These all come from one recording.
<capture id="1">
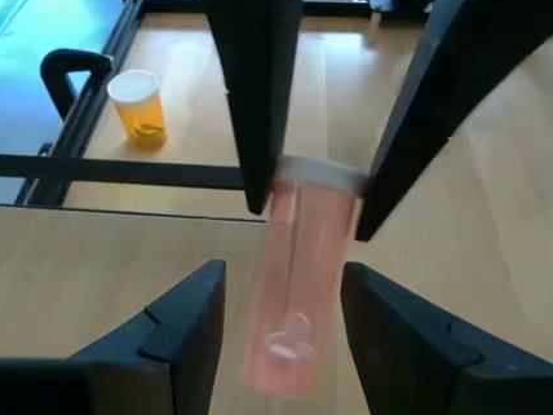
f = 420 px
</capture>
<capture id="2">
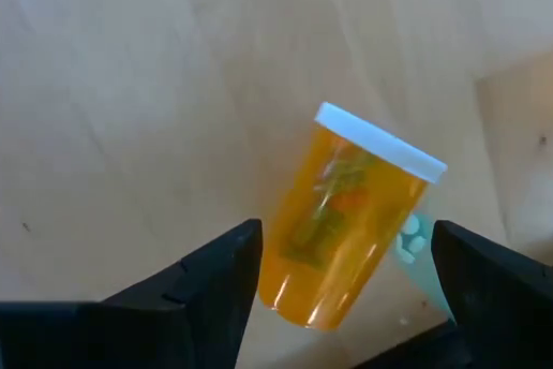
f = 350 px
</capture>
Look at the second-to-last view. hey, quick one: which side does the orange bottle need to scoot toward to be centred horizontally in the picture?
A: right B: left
A
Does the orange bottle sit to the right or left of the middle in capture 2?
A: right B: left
A
